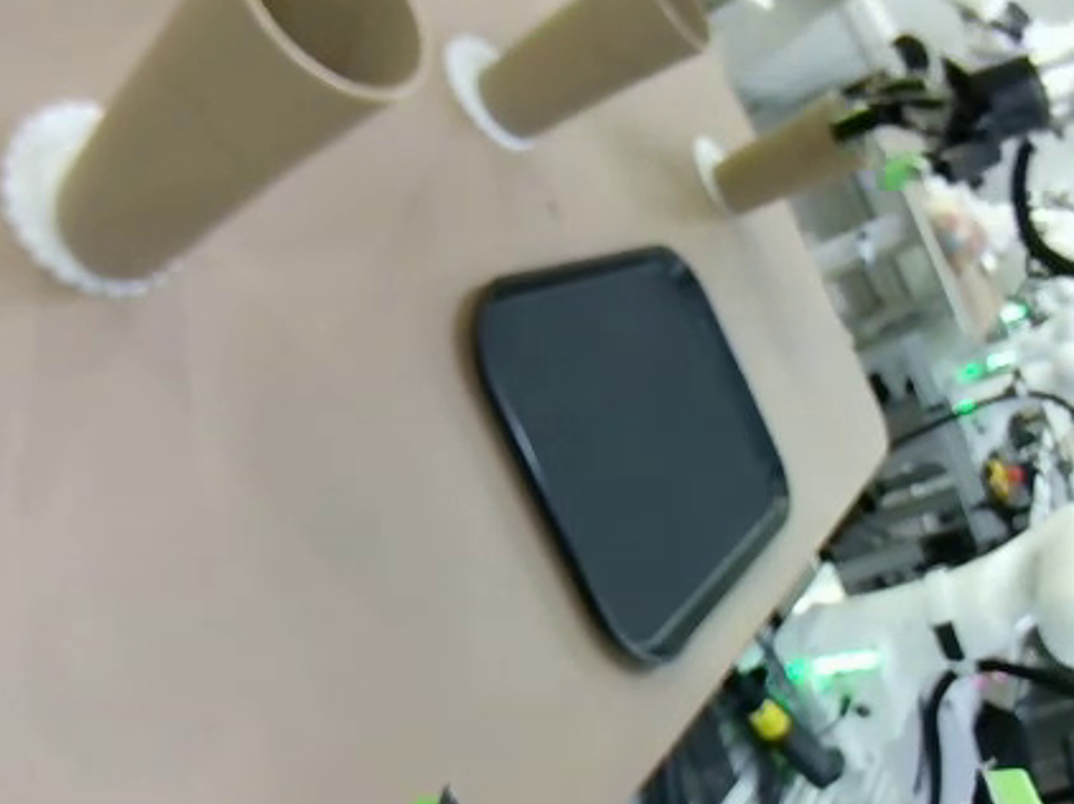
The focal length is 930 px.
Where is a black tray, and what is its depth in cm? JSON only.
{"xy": [627, 413], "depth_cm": 65.3}
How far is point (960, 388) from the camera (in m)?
2.518
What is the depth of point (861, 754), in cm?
107.7
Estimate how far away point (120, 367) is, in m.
0.337
